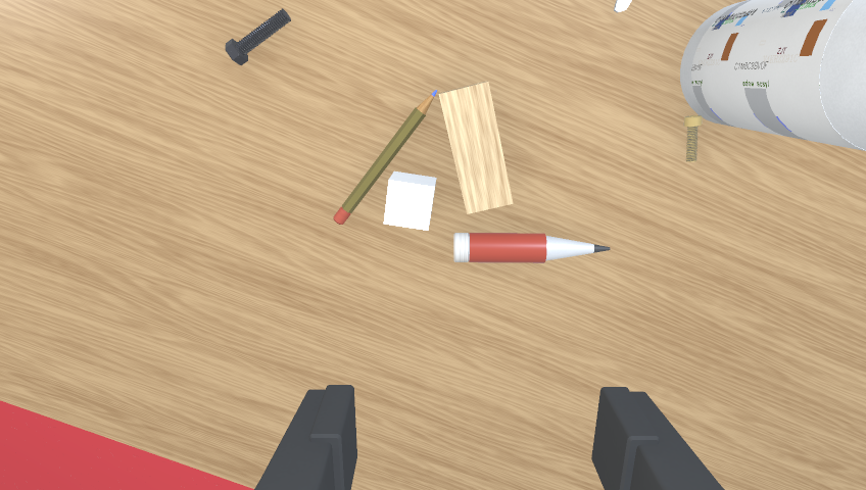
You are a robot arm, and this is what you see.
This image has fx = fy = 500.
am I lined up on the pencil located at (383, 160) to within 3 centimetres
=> no
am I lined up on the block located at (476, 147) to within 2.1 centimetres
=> no
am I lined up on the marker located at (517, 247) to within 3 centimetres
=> no
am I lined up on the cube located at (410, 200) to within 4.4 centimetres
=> yes
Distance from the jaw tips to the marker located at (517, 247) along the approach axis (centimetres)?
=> approximately 19.6 centimetres
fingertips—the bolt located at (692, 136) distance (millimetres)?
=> approximately 251 millimetres
